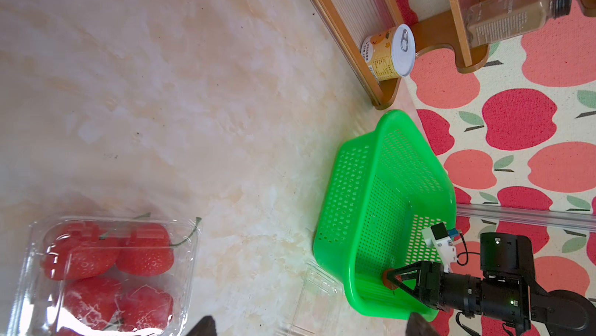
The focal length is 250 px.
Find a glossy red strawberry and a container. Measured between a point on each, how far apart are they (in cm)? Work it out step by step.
Glossy red strawberry: at (92, 293), depth ≈ 17.2 cm
Container: at (389, 196), depth ≈ 52.8 cm
Offset across the image ≈ 32.9 cm
Depth offset = 52.8 - 17.2 = 35.6 cm
Distance = sqrt(offset across the image^2 + depth offset^2) = sqrt(32.9^2 + 35.6^2) = 48.5 cm
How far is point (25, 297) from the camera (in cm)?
17.0
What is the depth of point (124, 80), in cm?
20.6
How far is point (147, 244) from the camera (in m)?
0.19
